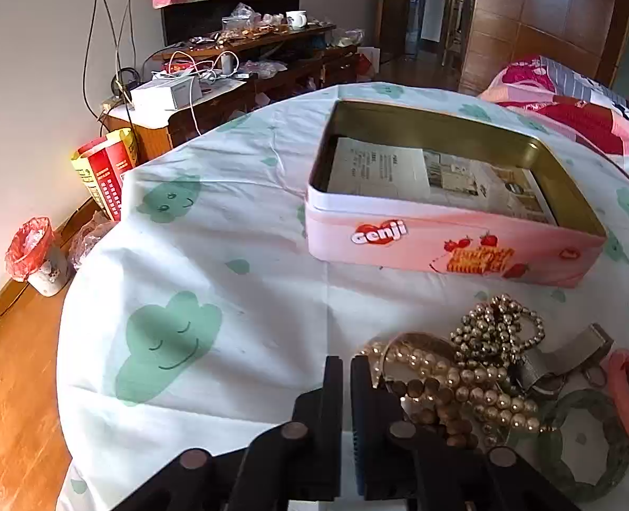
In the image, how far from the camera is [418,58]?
341.2 centimetres

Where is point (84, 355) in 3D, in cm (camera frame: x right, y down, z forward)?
(-12.9, 5.1, 14.1)

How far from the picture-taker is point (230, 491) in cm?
6.0

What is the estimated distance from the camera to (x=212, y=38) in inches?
44.21

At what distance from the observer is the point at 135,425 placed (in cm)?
11.5

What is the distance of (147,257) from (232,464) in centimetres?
14.5

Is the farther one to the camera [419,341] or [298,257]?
[298,257]

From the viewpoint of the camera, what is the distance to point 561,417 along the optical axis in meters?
0.110

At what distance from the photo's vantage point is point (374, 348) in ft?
0.495

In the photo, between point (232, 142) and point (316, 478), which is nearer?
point (316, 478)

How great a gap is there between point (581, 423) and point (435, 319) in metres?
0.107

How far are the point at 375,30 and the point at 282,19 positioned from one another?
6.011 feet

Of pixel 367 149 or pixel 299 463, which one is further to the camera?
pixel 367 149

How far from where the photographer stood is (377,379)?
0.135 m

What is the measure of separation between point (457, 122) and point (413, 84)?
2759 mm

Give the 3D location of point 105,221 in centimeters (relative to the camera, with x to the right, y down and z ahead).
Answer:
(-83.4, -15.1, 109.3)

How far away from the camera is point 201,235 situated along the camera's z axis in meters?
0.194

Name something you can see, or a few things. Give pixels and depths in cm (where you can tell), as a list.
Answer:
- pearl strand [465, 388]
- green bangle [584, 451]
- grey strap [571, 354]: 13.1 cm
- pink tin [450, 246]: 17.3 cm
